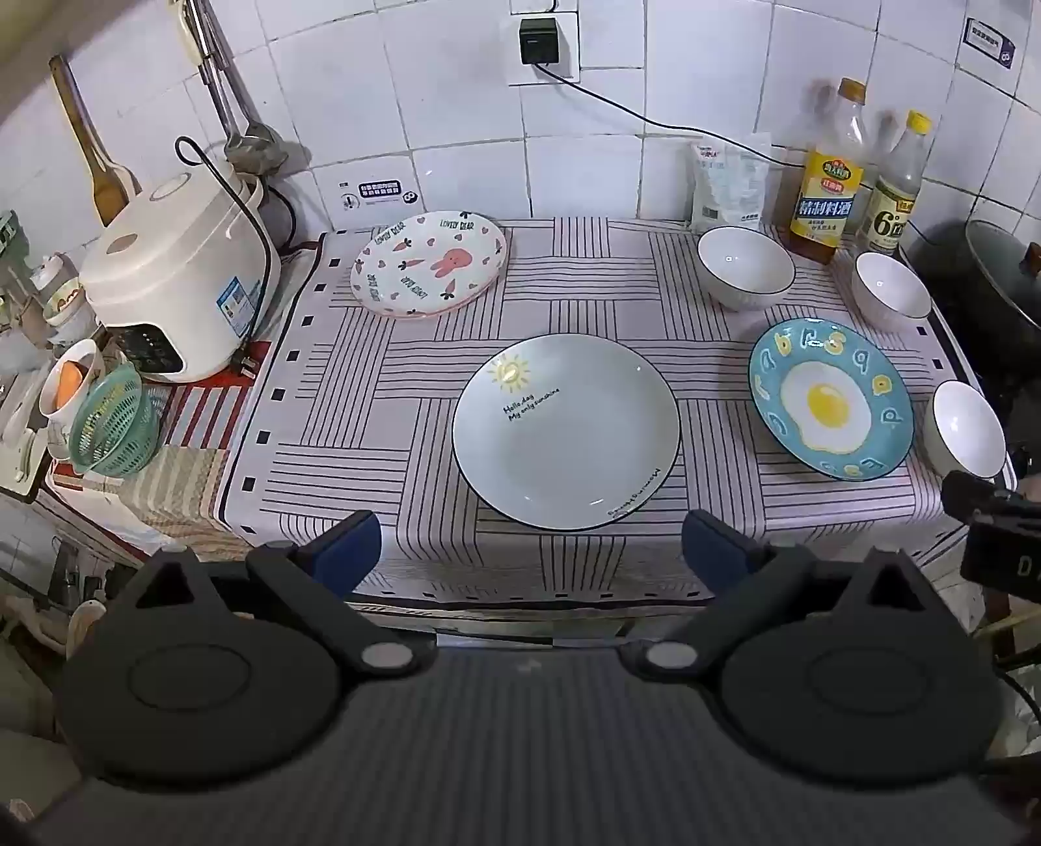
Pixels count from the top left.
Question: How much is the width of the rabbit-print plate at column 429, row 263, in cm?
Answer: 19.8 cm.

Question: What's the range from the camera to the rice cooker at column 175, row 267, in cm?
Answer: 38.9 cm.

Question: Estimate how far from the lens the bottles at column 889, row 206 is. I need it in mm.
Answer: 451 mm.

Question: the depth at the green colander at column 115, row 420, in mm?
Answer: 427 mm.

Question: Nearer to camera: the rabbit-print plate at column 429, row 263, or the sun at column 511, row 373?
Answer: The sun.

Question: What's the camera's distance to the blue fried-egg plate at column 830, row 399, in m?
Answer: 0.427 m.

